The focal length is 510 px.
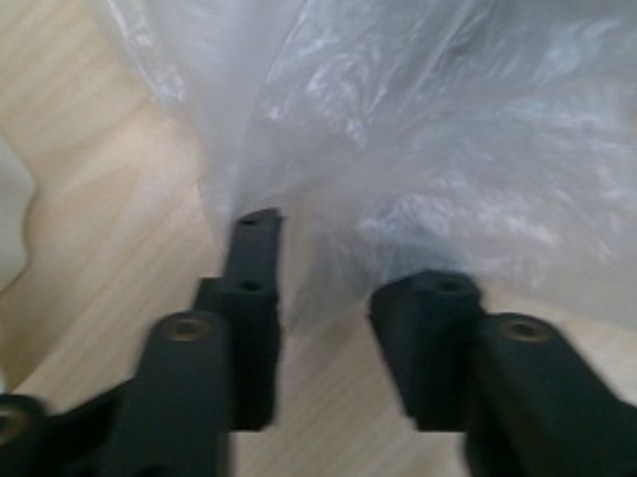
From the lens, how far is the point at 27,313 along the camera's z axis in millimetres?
134

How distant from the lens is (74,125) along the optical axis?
5.61 inches

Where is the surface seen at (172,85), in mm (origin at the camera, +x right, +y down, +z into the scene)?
(-38, -40, 132)

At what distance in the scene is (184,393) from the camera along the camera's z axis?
6.1cm

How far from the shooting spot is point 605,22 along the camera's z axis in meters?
0.115

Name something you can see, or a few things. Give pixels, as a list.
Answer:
- film [499, 123]

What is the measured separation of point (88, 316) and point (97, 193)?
0.110 ft

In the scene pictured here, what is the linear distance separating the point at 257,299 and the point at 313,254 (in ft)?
0.117

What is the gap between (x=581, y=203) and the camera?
0.350ft

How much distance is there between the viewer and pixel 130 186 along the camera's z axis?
13.8cm

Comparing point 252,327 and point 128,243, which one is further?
point 128,243

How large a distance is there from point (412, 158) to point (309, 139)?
0.024 metres

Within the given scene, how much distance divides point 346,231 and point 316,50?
46mm

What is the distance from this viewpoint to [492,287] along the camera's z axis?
113 millimetres

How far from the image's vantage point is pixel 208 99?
12.8cm

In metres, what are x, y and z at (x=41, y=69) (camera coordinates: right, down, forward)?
(-0.082, -0.050, 0.146)

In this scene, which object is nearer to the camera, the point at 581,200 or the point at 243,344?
the point at 243,344
